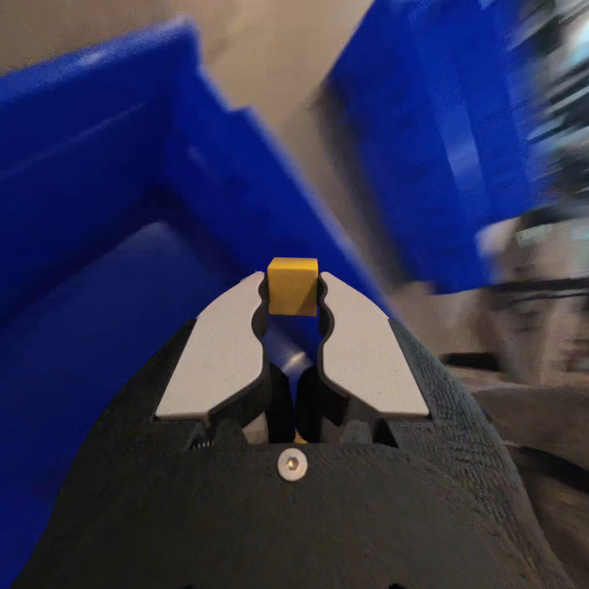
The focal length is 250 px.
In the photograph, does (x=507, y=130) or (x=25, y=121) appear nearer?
(x=25, y=121)

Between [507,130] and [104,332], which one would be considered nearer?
[104,332]

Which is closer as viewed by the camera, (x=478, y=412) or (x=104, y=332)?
(x=478, y=412)

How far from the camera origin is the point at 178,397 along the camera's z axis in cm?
6.6

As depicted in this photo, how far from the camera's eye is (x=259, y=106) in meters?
0.224

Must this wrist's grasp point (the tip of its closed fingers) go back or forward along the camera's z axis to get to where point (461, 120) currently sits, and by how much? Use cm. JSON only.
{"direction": "forward", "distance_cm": 20.7}

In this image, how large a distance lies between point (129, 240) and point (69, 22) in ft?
0.454

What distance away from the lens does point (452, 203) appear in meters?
0.241

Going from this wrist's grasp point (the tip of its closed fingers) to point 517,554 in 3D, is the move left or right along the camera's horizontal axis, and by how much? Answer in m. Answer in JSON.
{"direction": "right", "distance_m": 0.036}

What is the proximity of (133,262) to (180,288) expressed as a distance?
3.4 centimetres

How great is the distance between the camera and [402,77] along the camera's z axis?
212mm

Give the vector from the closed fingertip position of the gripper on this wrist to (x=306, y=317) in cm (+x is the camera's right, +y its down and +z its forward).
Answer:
(1.2, 3.0, 7.3)

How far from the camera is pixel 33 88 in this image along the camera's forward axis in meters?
0.073

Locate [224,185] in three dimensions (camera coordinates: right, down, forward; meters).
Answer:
(-0.042, -0.066, 0.149)

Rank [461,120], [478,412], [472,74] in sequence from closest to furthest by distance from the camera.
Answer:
[478,412]
[472,74]
[461,120]

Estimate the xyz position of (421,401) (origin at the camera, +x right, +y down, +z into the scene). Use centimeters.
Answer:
(3.4, 2.8, 6.5)

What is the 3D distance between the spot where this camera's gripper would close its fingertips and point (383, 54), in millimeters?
223

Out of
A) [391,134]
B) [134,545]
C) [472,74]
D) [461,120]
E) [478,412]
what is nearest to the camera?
[134,545]

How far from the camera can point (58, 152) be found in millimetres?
95

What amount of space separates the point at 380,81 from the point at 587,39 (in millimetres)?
2056

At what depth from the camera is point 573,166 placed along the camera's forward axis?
2.257m

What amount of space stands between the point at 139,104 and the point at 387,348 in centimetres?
14.2

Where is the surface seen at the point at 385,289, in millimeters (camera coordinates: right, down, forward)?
(116, -7, 315)

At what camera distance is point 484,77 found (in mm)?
314

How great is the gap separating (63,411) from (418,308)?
38.1 centimetres

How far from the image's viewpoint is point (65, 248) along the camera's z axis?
15.1 centimetres
